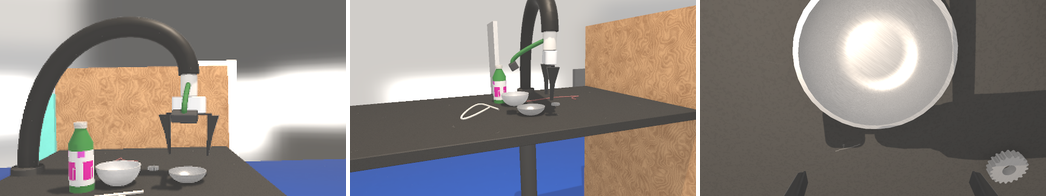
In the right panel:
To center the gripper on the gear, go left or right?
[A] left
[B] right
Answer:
B
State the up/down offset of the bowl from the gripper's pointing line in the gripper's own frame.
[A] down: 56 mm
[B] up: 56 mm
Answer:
B
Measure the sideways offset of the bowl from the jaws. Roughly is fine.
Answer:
Left: 8 mm
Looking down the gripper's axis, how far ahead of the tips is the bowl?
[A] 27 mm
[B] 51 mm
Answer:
B
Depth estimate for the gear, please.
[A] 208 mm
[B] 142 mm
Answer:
A
